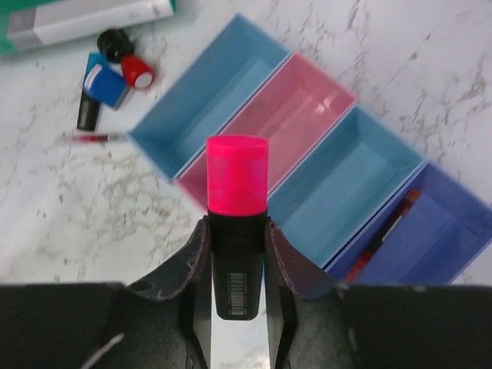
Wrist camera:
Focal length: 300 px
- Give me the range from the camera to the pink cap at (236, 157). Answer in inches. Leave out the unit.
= 4.8
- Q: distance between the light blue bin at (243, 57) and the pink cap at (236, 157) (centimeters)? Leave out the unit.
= 26.5
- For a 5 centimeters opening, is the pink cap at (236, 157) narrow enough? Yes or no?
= Yes
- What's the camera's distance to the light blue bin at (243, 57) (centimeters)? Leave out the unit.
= 34.7
